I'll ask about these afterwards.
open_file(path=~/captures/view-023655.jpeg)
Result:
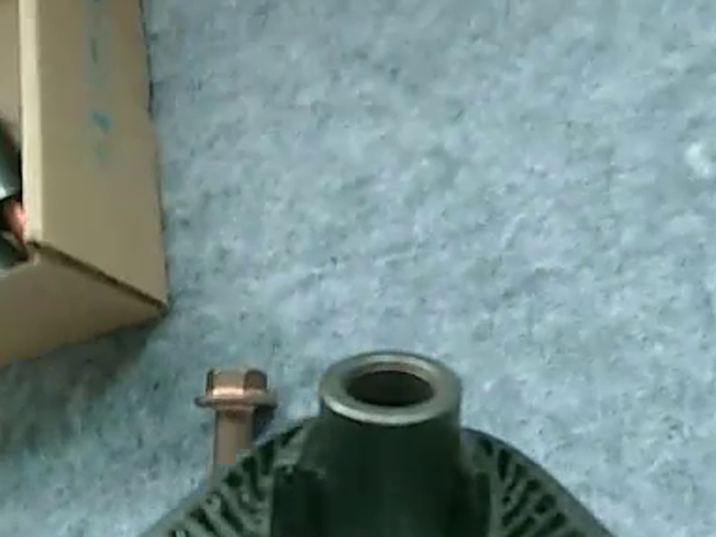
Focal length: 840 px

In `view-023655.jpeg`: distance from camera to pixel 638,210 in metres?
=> Around 0.202 m.
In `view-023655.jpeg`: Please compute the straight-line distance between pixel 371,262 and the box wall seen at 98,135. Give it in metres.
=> Around 0.081 m.
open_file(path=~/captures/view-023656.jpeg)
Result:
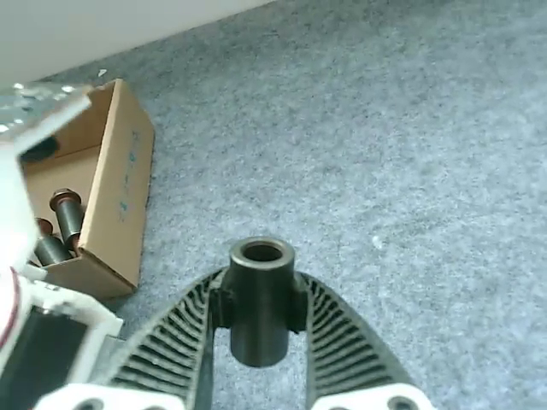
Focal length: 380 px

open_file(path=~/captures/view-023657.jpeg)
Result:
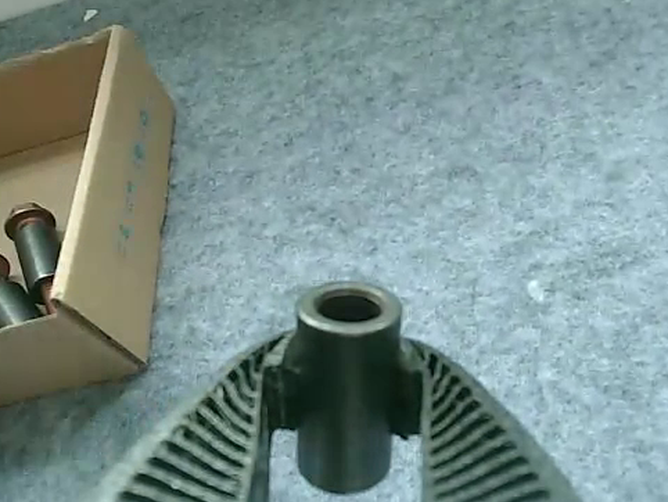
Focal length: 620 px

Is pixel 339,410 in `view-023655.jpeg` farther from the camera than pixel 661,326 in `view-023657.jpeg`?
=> No.
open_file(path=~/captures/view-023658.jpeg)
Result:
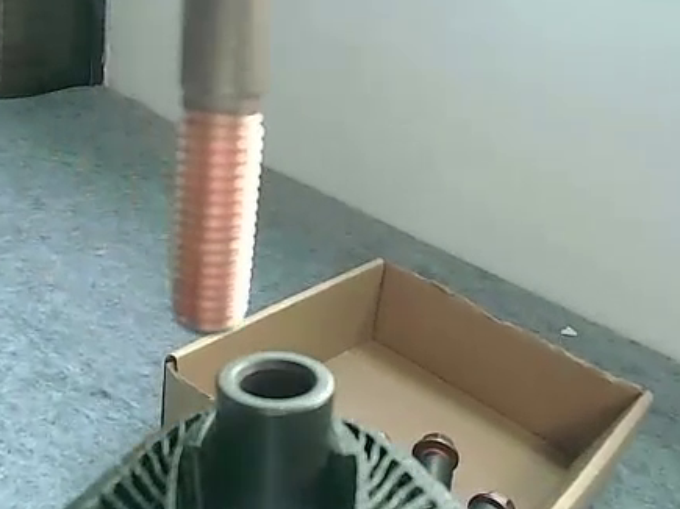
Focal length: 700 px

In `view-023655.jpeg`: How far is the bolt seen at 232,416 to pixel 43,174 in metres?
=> Around 0.073 m.
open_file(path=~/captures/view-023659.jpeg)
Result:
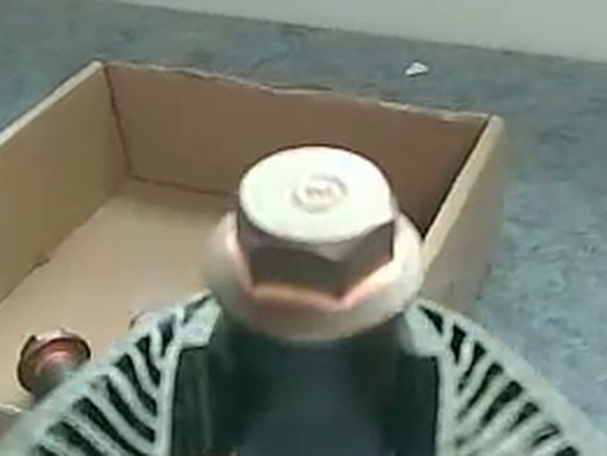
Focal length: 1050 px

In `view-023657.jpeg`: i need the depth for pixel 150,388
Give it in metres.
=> Around 0.242 m.
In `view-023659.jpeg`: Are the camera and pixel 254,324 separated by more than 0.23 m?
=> No.
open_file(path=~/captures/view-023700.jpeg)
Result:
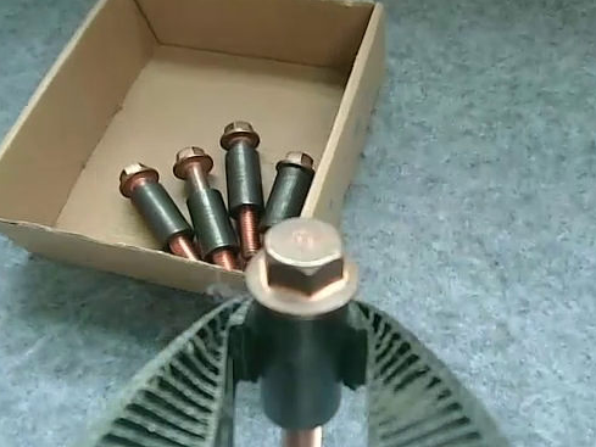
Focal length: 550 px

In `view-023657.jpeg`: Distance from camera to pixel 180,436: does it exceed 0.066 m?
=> Yes.
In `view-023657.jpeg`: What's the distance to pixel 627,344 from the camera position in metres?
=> Around 0.193 m.
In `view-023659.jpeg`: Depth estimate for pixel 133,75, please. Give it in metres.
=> Around 0.376 m.
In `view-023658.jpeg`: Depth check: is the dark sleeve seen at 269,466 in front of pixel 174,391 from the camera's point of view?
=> Yes.
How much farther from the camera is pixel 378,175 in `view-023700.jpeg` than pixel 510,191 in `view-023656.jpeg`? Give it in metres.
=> 0.068 m.
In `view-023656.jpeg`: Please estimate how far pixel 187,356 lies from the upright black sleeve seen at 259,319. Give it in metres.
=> Around 0.030 m.
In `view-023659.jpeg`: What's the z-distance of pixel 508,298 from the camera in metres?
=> Around 0.337 m.
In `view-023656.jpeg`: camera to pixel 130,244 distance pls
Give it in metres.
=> Around 0.242 m.
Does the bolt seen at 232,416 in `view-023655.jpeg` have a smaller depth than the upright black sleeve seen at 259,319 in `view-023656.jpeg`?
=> No.
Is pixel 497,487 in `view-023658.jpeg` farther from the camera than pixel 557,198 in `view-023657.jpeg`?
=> Yes.
